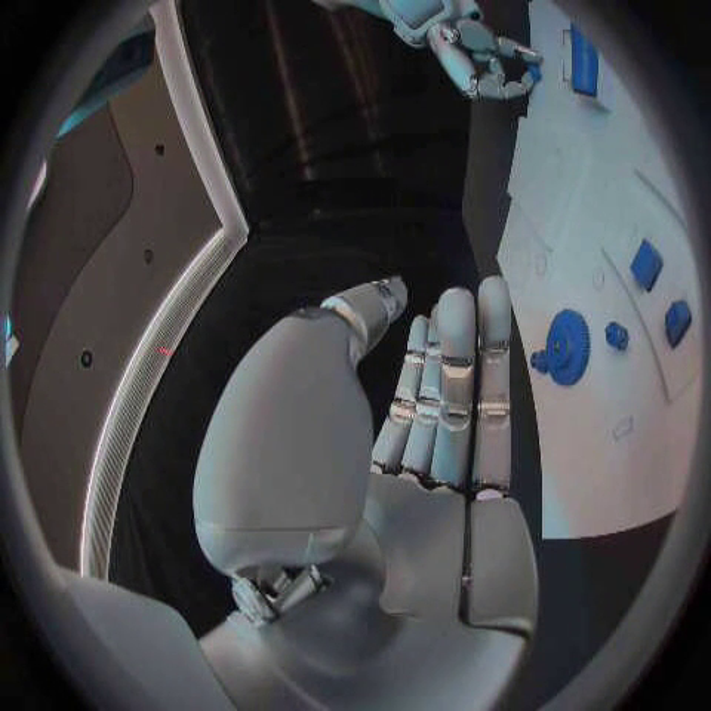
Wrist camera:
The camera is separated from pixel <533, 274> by 0.2 metres.
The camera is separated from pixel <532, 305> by 0.2 metres.
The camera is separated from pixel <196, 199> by 1.4 metres.
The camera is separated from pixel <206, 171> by 1.4 metres.
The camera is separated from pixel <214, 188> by 1.5 metres.
